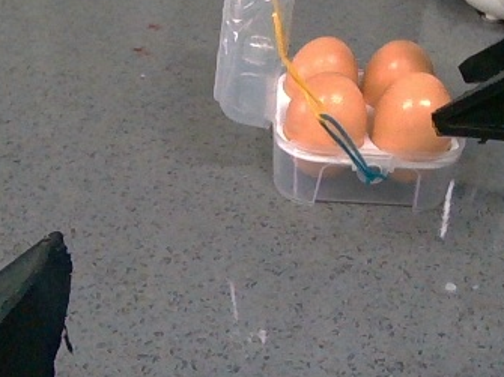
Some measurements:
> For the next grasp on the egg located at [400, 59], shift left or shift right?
right
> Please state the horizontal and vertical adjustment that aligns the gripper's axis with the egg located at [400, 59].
right 6.9 cm and down 6.3 cm
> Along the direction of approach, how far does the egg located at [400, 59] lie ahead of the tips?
23.0 cm
